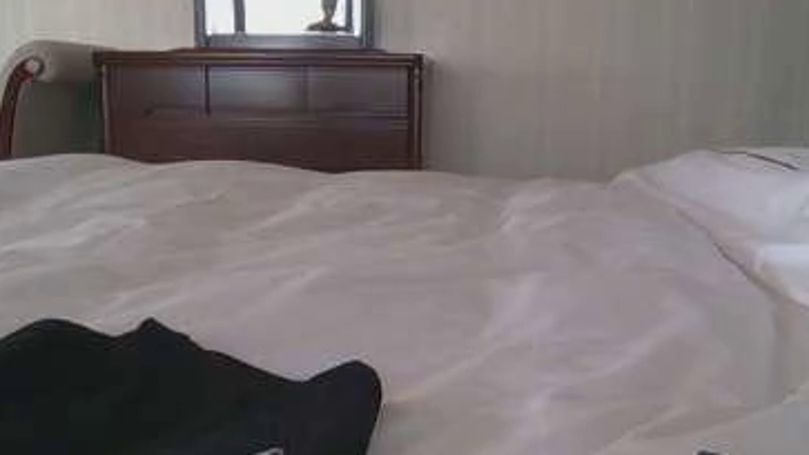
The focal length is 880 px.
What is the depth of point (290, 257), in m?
0.78
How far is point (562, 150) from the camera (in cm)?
350.8
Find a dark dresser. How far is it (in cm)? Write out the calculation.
Position in the image: (324, 110)
Endpoints: (103, 110), (420, 110)
Size in the image = 420 - 103 = 317 px
Actual size: about 111.8 cm
Distance = focal length * actual size / size in the image = 880 * 111.8 / 317 = 310.4 cm
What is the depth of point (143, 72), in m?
3.04
